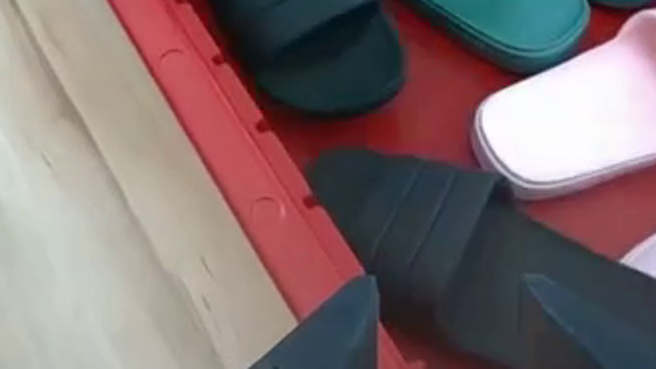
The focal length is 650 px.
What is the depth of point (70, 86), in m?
0.443
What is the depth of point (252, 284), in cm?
39.2
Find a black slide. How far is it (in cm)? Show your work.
Location: (499, 264)
Edges: (464, 351), (525, 213)
Apparent size = √((525 - 464)² + (351 - 213)²) = 151 px
Actual size ≈ 8.2 cm
Depth = focal length × actual size / apparent size = 650 × 8.2 / 151 = 35.3 cm
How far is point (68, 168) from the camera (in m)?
0.415
